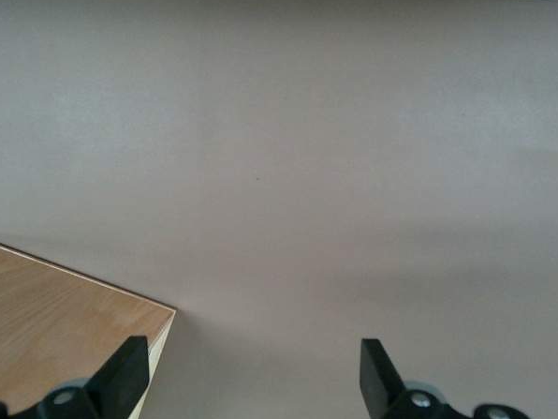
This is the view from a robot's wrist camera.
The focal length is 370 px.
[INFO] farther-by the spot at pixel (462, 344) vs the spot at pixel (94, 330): 8.6 cm
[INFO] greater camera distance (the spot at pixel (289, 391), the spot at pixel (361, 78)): The spot at pixel (289, 391)
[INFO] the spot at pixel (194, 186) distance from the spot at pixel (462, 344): 50.4 cm
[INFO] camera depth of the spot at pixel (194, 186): 57.1 cm
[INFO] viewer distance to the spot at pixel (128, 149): 56.6 cm
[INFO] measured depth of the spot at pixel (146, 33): 53.3 cm
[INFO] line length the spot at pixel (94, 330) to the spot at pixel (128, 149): 26.4 cm
